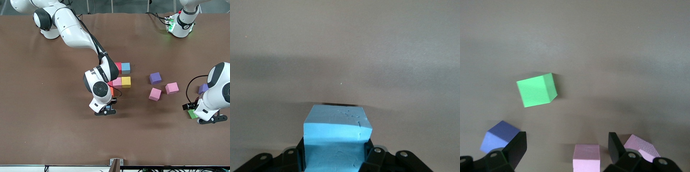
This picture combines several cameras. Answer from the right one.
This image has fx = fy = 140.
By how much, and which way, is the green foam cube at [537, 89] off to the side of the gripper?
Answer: 7.2 cm left, approximately.
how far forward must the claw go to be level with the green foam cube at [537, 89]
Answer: Approx. 13.2 cm.
